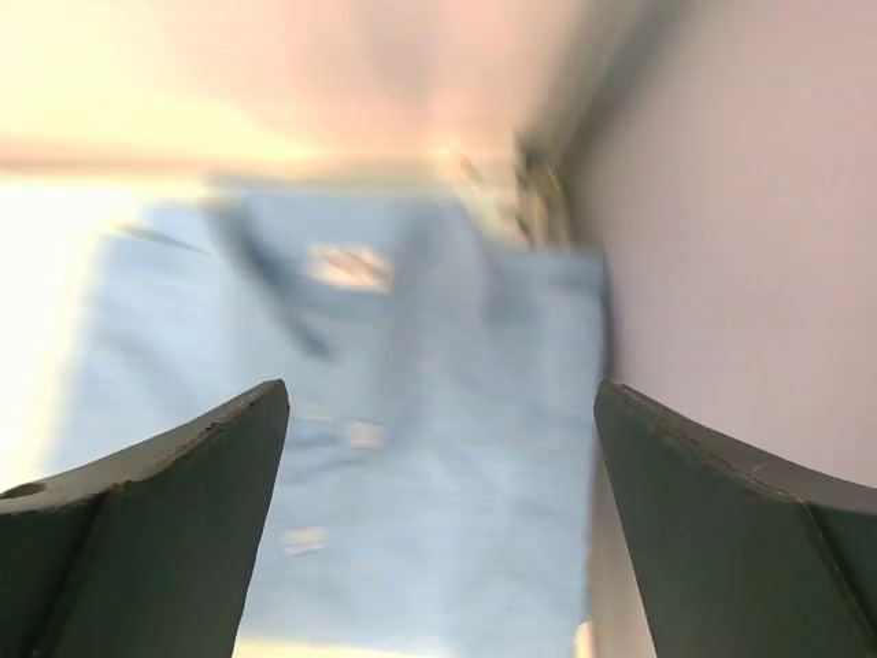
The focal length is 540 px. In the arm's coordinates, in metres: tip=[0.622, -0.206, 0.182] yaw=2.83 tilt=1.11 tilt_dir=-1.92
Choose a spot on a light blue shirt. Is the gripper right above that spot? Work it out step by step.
Light blue shirt: at (452, 549)
Going straight down, the gripper lands at: (424, 419)
Error right in the image ~ 0.017 m
Error up in the image ~ -0.075 m
Image right, in the arm's axes = (cos(yaw), sin(yaw)) = (cos(2.83), sin(2.83)) = (-0.952, 0.307)
Image up, in the arm's axes = (-sin(yaw), cos(yaw)) = (-0.307, -0.952)
Move = error right * image right + error up * image up = 0.017 * (-0.952, 0.307) + (-0.075) * (-0.307, -0.952) = (0.007, 0.077) m
Target = tip + move = (0.622, -0.206) + (0.007, 0.077) = (0.629, -0.129) m
Length of the move = sqrt(0.007**2 + 0.077**2) = 0.077 m
Lined up (within 0.02 m)? 0.077 >= 0.02, so no
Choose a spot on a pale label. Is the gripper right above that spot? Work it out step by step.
Pale label: at (350, 265)
Going straight down, the gripper lands at: (424, 419)
Error right in the image ~ -0.048 m
Error up in the image ~ 0.096 m
Image right, in the arm's axes = (cos(yaw), sin(yaw)) = (cos(2.83), sin(2.83)) = (-0.952, 0.307)
Image up, in the arm's axes = (-sin(yaw), cos(yaw)) = (-0.307, -0.952)
Move = error right * image right + error up * image up = -0.048 * (-0.952, 0.307) + 0.096 * (-0.307, -0.952) = (0.016, -0.106) m
Target = tip + move = (0.622, -0.206) + (0.016, -0.106) = (0.638, -0.312) m
Length of the move = sqrt(0.016**2 + (-0.106)**2) = 0.107 m
Lined up (within 0.02 m)? 0.107 >= 0.02, so no
